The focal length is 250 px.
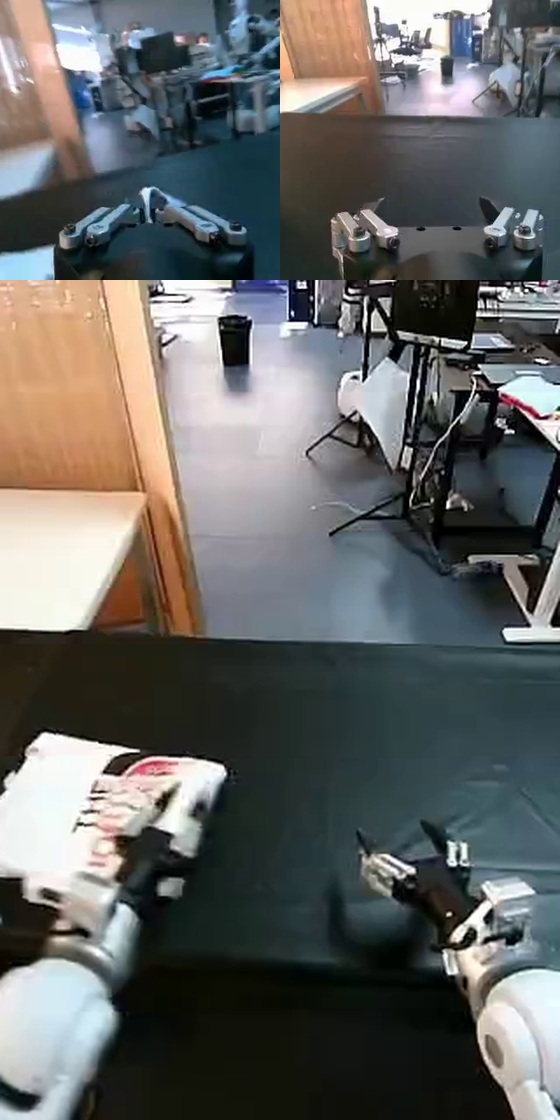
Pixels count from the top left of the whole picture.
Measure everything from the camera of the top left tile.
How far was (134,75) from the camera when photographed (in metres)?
3.22

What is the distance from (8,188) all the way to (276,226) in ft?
2.13

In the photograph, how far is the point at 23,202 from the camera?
584mm

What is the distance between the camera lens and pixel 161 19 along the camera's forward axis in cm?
663.4

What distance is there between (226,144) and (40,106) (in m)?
1.00

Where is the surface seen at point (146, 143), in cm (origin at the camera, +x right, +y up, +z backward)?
(8.8, -5.9, -353.1)

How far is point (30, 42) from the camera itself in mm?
1075

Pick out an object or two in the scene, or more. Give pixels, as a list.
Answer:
- shirt [5,266]

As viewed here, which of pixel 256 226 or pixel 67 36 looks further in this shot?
pixel 67 36

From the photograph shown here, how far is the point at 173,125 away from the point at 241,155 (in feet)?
6.61

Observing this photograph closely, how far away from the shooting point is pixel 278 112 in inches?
122.00

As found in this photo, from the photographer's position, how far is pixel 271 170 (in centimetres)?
49.2

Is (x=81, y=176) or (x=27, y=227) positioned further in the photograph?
(x=81, y=176)

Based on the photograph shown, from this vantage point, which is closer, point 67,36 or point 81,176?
point 81,176

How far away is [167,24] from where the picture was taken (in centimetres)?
670.9

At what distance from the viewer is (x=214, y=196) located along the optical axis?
44.9 centimetres

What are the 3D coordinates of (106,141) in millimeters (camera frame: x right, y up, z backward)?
(-549, -19, -4143)

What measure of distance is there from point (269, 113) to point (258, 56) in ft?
2.34
